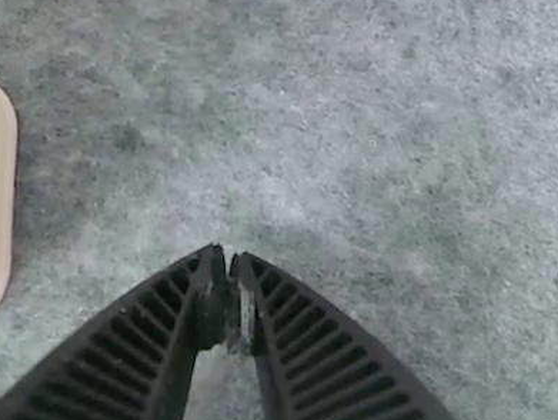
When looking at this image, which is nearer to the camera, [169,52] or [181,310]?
[181,310]

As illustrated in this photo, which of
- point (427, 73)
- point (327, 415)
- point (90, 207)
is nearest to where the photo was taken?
point (327, 415)

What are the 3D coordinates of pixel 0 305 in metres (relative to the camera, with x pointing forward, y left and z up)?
(0.160, 0.069, -0.023)

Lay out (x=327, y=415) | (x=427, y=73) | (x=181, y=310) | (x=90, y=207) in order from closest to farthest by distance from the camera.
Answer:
(x=327, y=415) → (x=181, y=310) → (x=90, y=207) → (x=427, y=73)

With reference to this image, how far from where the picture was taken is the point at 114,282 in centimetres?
16.8

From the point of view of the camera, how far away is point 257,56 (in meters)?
0.197

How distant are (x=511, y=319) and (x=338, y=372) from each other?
0.352 ft

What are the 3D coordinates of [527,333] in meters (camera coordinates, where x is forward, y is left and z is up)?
(0.189, -0.070, -0.034)

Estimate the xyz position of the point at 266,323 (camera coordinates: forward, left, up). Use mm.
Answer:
(110, 2, -19)

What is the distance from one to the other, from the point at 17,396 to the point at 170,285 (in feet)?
0.120

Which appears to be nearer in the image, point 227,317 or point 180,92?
point 227,317

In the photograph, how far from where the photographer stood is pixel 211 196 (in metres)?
0.180

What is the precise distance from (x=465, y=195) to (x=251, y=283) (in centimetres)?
9.9

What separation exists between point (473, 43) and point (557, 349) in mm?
100

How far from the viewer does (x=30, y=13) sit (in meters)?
0.185

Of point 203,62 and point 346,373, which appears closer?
point 346,373

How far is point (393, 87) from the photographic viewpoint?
0.204 meters

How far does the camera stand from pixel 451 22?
218mm

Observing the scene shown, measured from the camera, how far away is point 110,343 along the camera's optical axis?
0.102 m

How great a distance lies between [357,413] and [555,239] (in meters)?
0.133

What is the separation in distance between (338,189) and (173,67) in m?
0.061

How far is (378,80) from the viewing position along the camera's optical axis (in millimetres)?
204

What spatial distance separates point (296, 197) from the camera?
0.607ft
